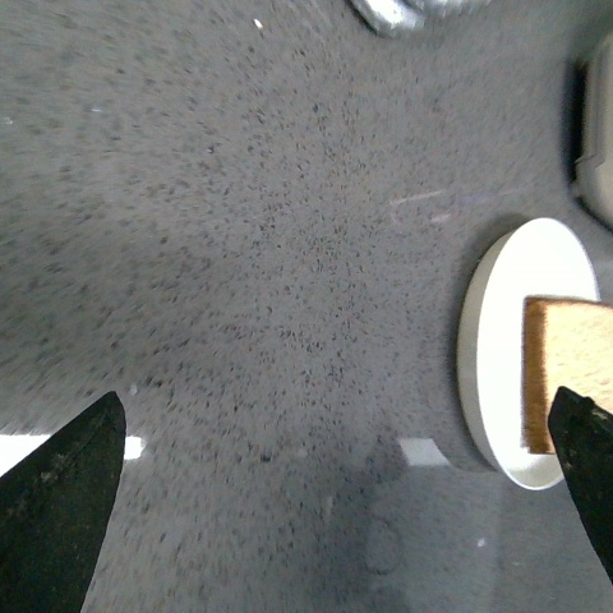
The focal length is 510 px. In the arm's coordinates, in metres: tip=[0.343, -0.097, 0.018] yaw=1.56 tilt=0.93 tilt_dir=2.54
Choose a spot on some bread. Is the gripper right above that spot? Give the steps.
Bread: pixel (581, 345)
Where the gripper would land: (134, 408)
Offset right in the picture ≈ 0.305 m
Offset up in the picture ≈ 0.050 m
Picture right, in the arm's axes = (cos(yaw), sin(yaw)) = (cos(1.56), sin(1.56)) = (0.011, 1.000)
Picture up, in the arm's axes = (-sin(yaw), cos(yaw)) = (-1.000, 0.011)
Move = offset right × picture right + offset up × picture up = 0.305 × (0.011, 1.000) + 0.050 × (-1.000, 0.011) = (-0.047, 0.306) m
Goal = tip + move = (0.343, -0.097) + (-0.047, 0.306) = (0.296, 0.209) m
Length of the move = √((-0.047)² + 0.306²) = 0.310 m
Lined up (within 0.02 m)? 0.310 ≥ 0.02, so no
